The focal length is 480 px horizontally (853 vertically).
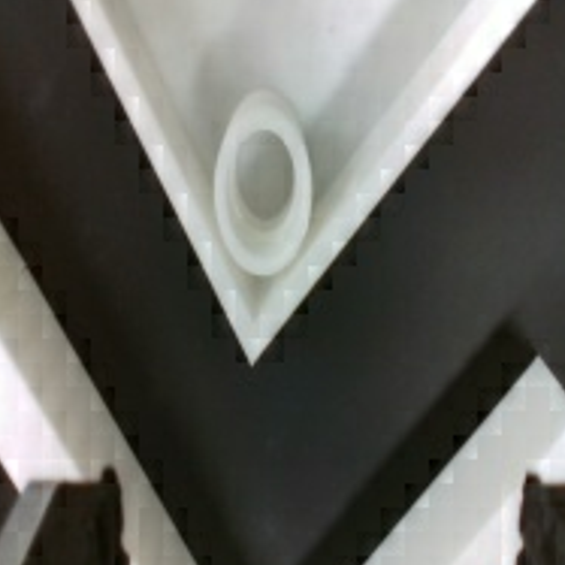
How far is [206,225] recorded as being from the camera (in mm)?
161

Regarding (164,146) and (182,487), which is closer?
(164,146)

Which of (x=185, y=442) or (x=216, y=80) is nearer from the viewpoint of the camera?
(x=216, y=80)

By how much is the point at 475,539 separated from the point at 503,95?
3.78 inches

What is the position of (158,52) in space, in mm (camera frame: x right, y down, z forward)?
(-46, -48, 175)

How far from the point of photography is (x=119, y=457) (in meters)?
0.19

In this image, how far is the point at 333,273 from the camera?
19.4cm

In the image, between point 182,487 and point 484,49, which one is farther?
point 182,487

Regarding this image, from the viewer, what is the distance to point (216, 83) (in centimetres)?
17.9

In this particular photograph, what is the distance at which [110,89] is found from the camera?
0.18 m

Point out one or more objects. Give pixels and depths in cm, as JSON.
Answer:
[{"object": "panel", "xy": [158, 140], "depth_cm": 15.3}, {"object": "round socket", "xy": [264, 176], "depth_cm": 18.6}]

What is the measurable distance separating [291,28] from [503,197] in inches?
3.64

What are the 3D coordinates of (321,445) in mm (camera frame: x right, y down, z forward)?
(17, 40, 208)

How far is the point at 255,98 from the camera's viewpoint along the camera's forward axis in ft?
0.57

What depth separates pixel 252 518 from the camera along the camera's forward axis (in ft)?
0.70

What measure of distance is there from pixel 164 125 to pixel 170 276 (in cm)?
4.3

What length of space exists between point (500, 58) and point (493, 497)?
0.09 metres

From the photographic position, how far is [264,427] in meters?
0.20
